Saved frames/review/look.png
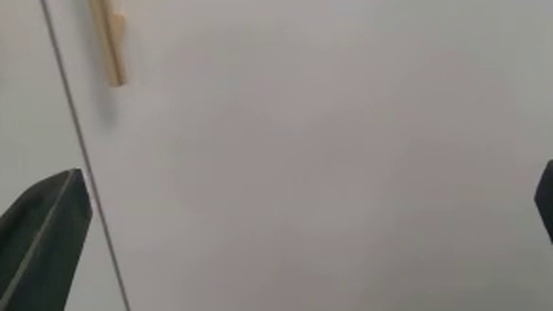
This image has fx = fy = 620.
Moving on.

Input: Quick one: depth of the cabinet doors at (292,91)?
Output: About 37.7 centimeters
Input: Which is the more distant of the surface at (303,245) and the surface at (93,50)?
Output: The surface at (303,245)
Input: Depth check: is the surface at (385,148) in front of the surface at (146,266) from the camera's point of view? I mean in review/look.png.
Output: Yes
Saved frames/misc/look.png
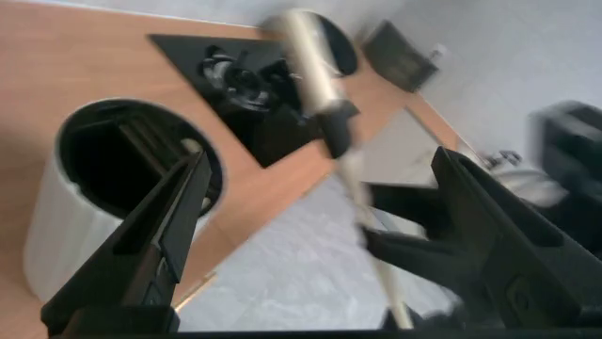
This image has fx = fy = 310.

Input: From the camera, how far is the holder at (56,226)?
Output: About 23.9 centimeters
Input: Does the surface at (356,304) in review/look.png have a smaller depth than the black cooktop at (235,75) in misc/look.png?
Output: Yes
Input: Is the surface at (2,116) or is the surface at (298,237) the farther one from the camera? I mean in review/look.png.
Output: The surface at (298,237)
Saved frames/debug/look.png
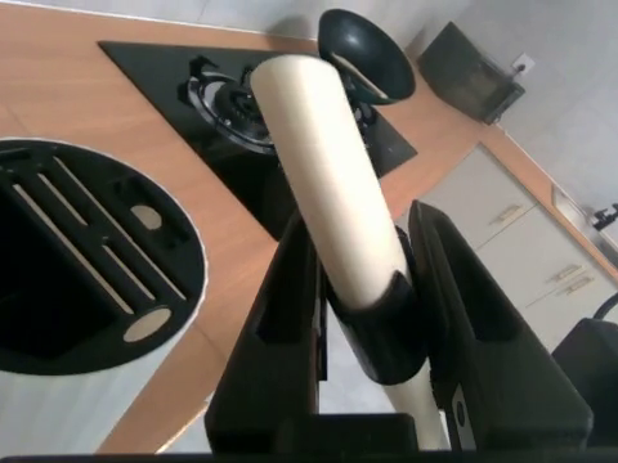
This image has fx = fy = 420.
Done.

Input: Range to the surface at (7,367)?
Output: About 16.2 centimeters
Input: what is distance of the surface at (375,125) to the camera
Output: About 106.7 centimeters
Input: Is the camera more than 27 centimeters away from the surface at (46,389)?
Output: No
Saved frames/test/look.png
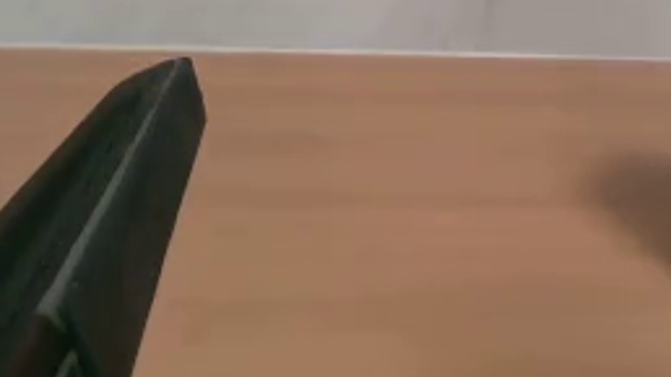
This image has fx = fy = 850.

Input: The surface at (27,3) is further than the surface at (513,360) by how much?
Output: About 44.0 centimeters
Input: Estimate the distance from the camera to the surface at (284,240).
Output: About 65.9 centimeters
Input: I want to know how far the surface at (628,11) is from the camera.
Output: About 100.4 centimeters
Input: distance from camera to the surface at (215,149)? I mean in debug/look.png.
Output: About 66.5 centimeters
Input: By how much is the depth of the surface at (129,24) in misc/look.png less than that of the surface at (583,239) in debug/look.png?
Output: 88.4 centimeters
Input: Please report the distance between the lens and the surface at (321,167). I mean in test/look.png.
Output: About 75.8 centimeters
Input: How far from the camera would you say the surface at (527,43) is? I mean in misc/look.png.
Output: About 166.7 centimeters
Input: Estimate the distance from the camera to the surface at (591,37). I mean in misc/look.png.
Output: About 152.9 centimeters
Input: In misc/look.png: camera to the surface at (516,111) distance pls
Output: About 177.0 centimeters
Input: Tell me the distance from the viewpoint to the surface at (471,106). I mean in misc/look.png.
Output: About 188.1 centimeters
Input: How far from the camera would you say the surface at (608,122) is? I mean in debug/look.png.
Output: About 168.2 centimeters
